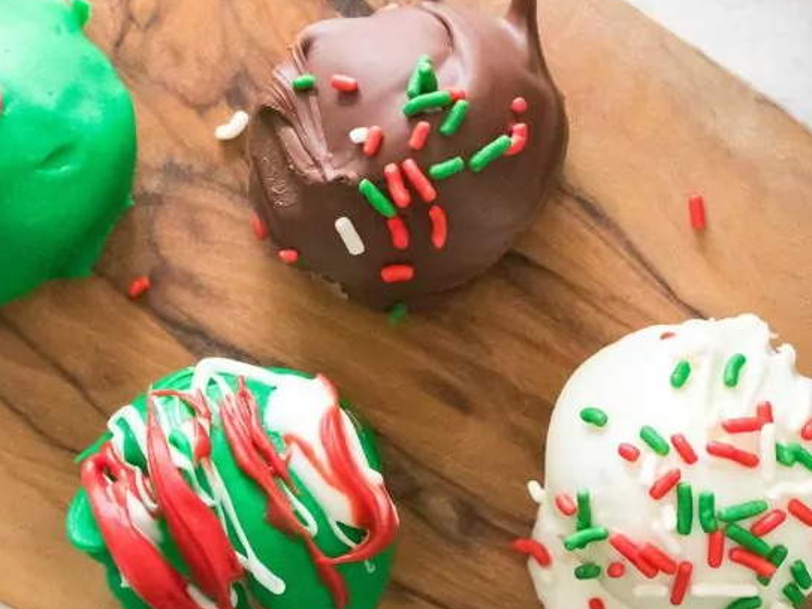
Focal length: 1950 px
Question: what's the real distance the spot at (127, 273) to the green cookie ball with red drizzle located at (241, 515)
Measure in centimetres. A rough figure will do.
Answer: about 4 centimetres

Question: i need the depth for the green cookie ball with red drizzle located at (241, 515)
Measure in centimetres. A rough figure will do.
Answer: about 24 centimetres

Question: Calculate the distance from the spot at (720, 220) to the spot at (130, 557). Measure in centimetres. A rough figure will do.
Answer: about 9 centimetres

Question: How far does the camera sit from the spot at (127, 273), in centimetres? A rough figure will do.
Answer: about 26 centimetres

